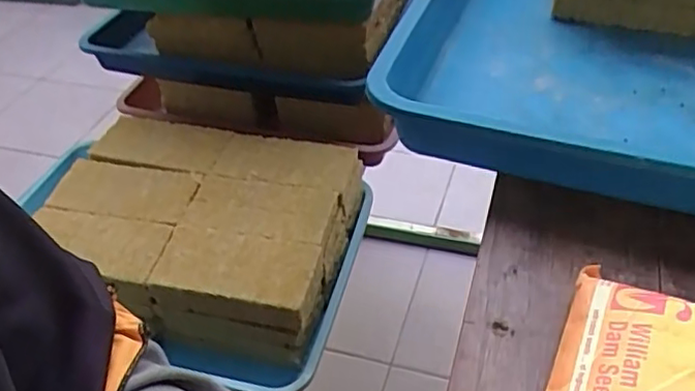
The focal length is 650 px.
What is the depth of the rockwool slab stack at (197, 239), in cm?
71.0
